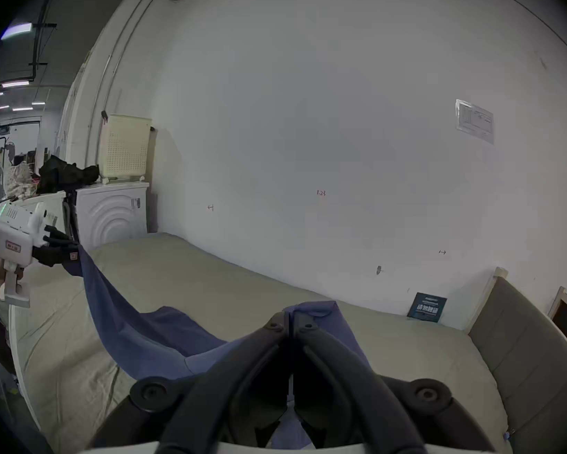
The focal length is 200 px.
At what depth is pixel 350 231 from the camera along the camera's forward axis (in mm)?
838

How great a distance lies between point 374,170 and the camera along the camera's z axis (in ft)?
2.463

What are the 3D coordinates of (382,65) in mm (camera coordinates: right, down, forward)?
(442, -744, 623)

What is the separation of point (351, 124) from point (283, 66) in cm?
49.6

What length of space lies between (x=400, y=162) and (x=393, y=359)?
0.758 meters

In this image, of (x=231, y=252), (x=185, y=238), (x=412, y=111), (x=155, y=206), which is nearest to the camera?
(x=412, y=111)

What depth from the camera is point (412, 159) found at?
0.674 m

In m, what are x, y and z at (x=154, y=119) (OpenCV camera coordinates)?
(-1.106, -0.903, 1.282)

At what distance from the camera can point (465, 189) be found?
59.1 cm

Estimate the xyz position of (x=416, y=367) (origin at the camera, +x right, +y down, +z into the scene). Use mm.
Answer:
(435, 470, 438)

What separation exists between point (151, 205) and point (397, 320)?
6.130 feet

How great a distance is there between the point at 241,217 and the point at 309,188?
41.2 cm

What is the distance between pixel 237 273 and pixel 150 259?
484mm

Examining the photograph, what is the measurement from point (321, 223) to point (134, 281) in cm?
88.3

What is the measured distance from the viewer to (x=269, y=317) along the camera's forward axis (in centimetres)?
67.9

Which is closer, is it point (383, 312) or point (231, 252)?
point (383, 312)

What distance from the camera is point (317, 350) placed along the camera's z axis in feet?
0.229

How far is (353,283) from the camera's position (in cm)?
86.7

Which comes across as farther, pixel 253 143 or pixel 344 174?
pixel 253 143

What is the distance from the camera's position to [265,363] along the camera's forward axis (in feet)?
0.216

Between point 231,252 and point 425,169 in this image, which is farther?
point 231,252

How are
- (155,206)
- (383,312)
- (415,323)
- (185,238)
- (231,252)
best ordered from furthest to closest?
1. (155,206)
2. (185,238)
3. (231,252)
4. (383,312)
5. (415,323)

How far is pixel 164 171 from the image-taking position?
128.1 centimetres
